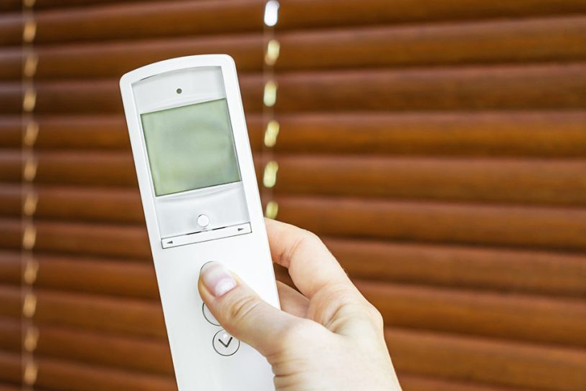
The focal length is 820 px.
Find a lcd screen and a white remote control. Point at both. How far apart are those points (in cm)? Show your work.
Lcd screen: pixel (190, 147), depth ≈ 34.3 cm
White remote control: pixel (201, 229), depth ≈ 33.8 cm
Offset in the image plane ≈ 3.5 cm
Depth offset = 34.3 - 33.8 = 0.5 cm
Distance = sqrt(offset in the image plane^2 + depth offset^2) = sqrt(3.5^2 + 0.5^2) = 3.5 cm
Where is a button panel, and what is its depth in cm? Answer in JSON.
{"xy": [206, 235], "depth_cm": 33.6}
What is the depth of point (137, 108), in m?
0.342
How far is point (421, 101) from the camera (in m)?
0.404
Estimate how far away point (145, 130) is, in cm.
34.4
